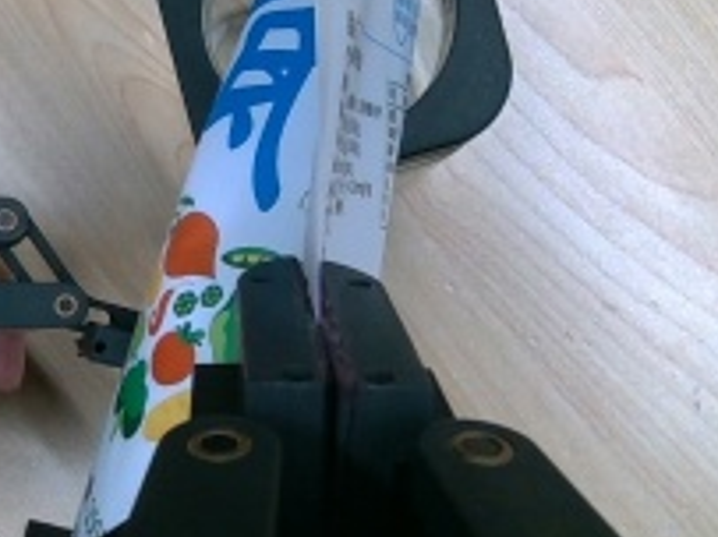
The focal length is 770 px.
What distance is the black collar near (458,79) from the camera at? Answer in m.
Answer: The depth is 0.185 m.
The surface at (228,521) closer than the surface at (351,485)? Yes or no?
Answer: yes
The surface at (709,521) is how far from the camera? Answer in m.
Answer: It's 0.266 m away.
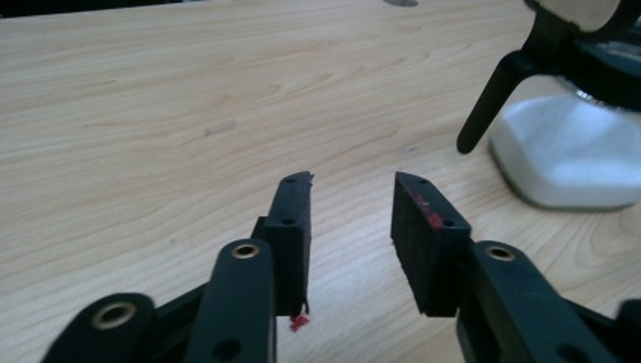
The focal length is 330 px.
What distance is the surface at (242,99) from the camera at? Answer in m.
Answer: The depth is 0.253 m.
The jar near (567,152) closer than the surface at (185,77)? Yes or no?
Answer: yes
The surface at (244,124) is how far from the camera? Answer in m.
Answer: It's 0.229 m away.
